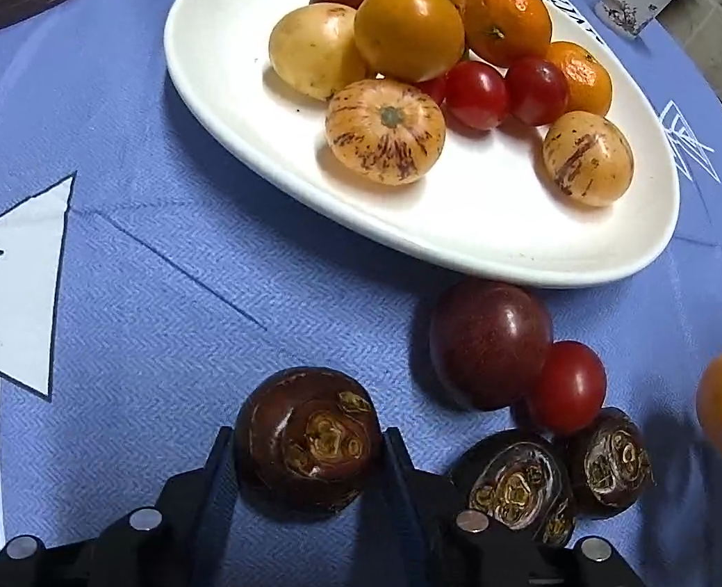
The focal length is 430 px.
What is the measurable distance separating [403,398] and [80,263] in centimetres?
12.2

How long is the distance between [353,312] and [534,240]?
0.260ft

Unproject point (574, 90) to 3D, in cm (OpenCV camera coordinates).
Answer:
(10.4, -9.8, 17.1)

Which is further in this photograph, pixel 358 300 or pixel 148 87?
pixel 148 87

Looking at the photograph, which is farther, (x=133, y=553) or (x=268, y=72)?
(x=268, y=72)

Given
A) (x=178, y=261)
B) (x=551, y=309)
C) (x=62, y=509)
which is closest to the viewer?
(x=62, y=509)

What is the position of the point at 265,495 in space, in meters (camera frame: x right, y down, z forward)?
(-0.024, 0.052, 0.100)

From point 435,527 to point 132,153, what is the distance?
0.167 m

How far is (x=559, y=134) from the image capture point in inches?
6.30

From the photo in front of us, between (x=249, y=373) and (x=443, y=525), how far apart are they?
0.076 meters

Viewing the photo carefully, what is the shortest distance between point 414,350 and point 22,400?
0.136m

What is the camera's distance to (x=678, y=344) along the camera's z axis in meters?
0.174

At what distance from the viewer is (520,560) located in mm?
63

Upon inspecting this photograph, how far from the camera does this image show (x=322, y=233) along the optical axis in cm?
15.1

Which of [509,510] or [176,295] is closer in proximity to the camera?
[509,510]

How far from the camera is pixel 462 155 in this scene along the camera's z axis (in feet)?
0.564

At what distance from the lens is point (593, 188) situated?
157mm

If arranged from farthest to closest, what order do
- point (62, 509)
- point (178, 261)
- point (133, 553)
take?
point (178, 261), point (62, 509), point (133, 553)

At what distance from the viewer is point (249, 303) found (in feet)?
0.445

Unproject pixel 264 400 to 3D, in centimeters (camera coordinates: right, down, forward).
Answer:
(-2.4, 2.7, 10.5)

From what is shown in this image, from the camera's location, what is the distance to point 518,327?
0.371 ft

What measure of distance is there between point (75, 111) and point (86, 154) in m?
0.033

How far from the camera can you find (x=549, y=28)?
0.162m
